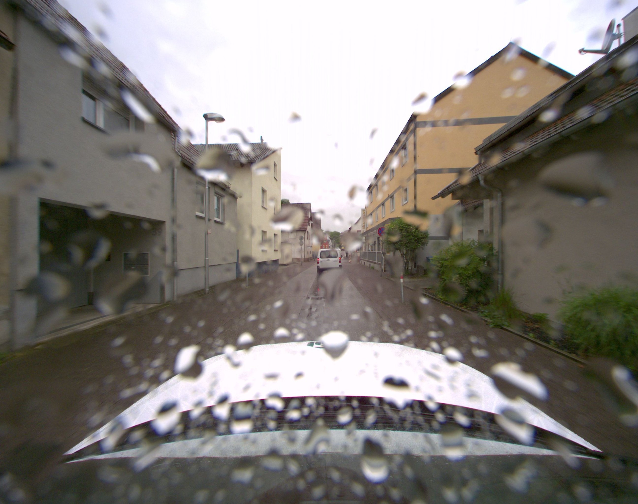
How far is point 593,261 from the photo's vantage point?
13.4 feet

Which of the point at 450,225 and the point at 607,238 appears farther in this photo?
the point at 450,225

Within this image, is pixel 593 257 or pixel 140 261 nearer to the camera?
pixel 593 257

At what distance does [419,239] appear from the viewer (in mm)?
11944

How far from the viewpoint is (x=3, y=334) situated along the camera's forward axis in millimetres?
3452

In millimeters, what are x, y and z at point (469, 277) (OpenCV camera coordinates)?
(3642, 673, 5964)

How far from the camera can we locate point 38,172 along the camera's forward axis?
3.80 metres

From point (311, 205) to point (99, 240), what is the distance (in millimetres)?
35813

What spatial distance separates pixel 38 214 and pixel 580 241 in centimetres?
919

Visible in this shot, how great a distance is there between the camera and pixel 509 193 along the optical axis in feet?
19.7

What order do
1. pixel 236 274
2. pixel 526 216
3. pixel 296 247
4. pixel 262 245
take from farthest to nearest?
pixel 296 247
pixel 262 245
pixel 236 274
pixel 526 216

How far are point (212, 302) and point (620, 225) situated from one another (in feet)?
28.9

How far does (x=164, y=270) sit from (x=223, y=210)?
488cm

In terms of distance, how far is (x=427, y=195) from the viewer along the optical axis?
1393 cm

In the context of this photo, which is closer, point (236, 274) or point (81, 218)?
point (81, 218)

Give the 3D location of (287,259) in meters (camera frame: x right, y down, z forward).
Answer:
(-4.30, 1.09, 28.65)

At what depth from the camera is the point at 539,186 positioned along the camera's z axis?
202 inches

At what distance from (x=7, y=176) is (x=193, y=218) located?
16.0 feet

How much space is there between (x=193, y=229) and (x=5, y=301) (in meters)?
5.19

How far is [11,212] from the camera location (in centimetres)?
357

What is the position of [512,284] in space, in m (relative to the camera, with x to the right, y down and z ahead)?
(4.66, 0.82, 5.88)

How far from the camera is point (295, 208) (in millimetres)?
41083

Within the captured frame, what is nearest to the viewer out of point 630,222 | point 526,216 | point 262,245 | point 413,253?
point 630,222
